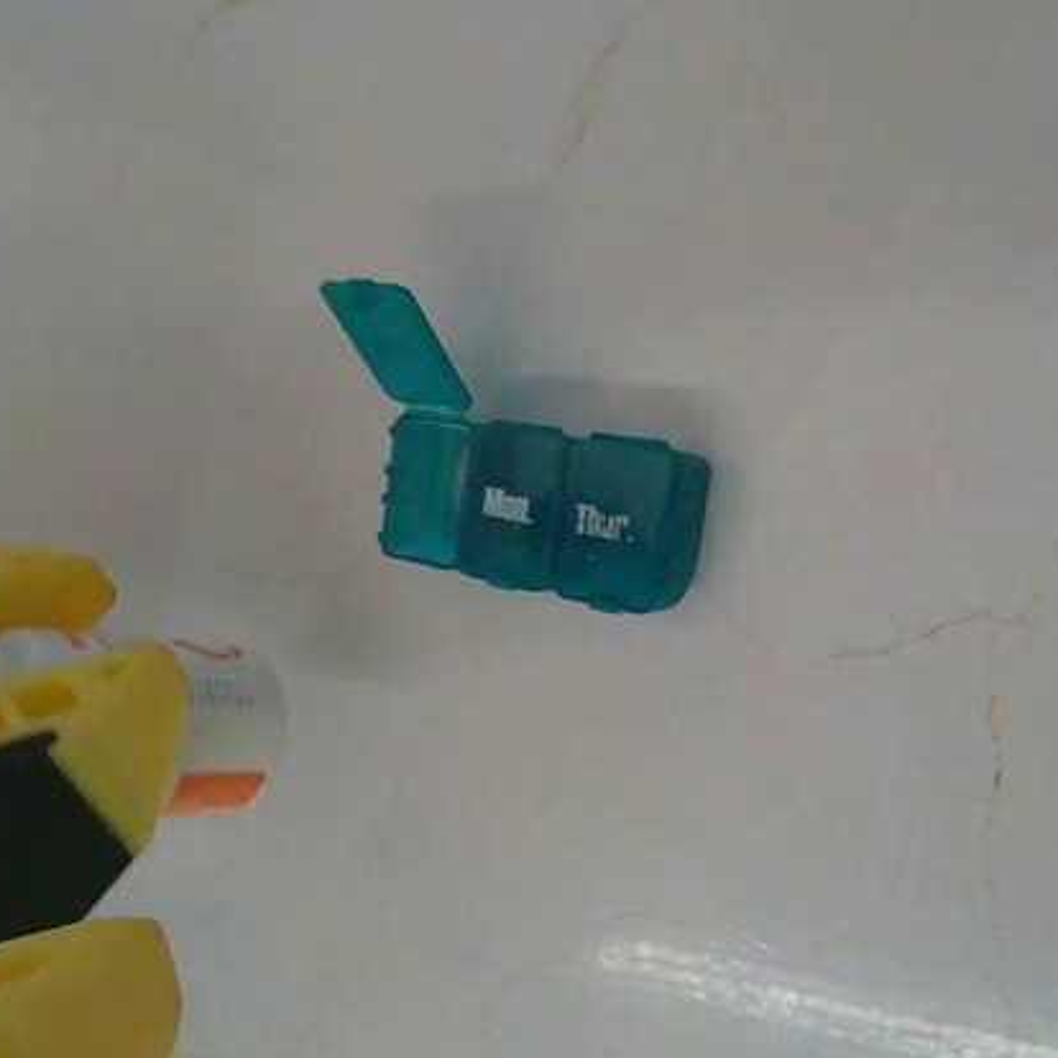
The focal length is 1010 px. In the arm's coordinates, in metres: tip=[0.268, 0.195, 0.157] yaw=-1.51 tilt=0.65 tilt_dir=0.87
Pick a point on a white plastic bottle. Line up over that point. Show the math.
White plastic bottle: at (233, 739)
Spot straight below the gripper: (947, 747)
Offset right in the image ≈ -0.151 m
Offset up in the image ≈ -0.002 m
Image right, in the arm's axes = (cos(yaw), sin(yaw)) = (cos(-1.51), sin(-1.51)) = (0.061, -0.998)
Image up, in the arm's axes = (-sin(yaw), cos(yaw)) = (0.998, 0.061)
Move = offset right · image right + offset up · image up = -0.151 · (0.061, -0.998) + (-0.002) · (0.998, 0.061) = (-0.011, 0.151) m
Target = tip + move = (0.268, 0.195) + (-0.011, 0.151) = (0.257, 0.346) m
Distance to move = √((-0.011)² + 0.151²) = 0.151 m
Lined up before moving (within 0.02 m)? 0.151 ≥ 0.02, so no
